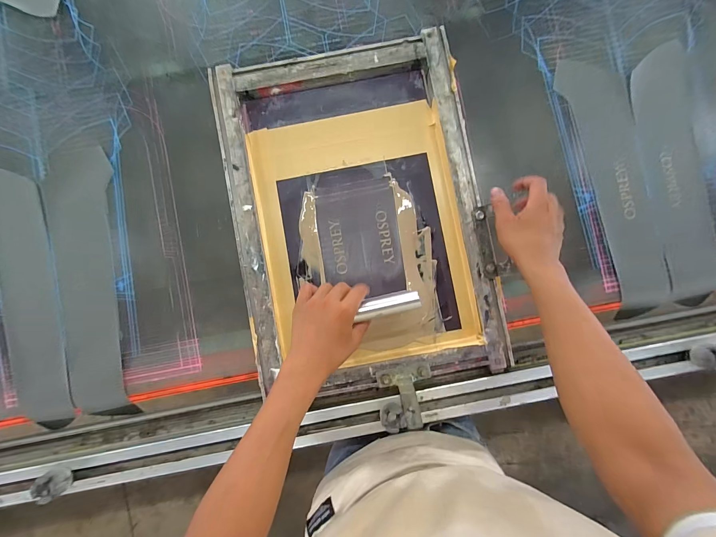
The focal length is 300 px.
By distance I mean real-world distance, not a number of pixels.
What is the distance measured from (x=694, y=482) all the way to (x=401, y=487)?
0.27m

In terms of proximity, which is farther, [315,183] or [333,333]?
[315,183]

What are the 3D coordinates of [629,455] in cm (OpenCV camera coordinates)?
(24.3, 16.7, 27.0)

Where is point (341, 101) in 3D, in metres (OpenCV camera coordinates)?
(-0.029, -0.286, 0.517)

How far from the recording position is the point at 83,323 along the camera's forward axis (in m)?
0.54

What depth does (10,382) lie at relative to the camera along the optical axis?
0.49 meters

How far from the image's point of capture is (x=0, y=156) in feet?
1.67

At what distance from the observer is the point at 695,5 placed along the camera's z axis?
0.50m

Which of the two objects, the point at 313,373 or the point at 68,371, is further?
the point at 68,371

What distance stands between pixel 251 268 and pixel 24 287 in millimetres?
392

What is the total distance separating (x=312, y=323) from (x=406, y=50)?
0.46 metres

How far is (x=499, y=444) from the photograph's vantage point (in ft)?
4.30

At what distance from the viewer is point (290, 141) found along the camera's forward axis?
51.7cm

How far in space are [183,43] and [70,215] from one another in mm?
356

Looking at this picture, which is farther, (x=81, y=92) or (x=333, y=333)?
(x=81, y=92)

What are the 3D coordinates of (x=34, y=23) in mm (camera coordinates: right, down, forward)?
(-547, -414, 511)

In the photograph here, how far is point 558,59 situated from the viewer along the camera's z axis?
0.51 m

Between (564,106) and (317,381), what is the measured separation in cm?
58.7

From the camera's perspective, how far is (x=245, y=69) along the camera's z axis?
499mm

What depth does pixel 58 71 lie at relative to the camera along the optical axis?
1.701 ft

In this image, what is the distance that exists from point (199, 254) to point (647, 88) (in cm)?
79.0
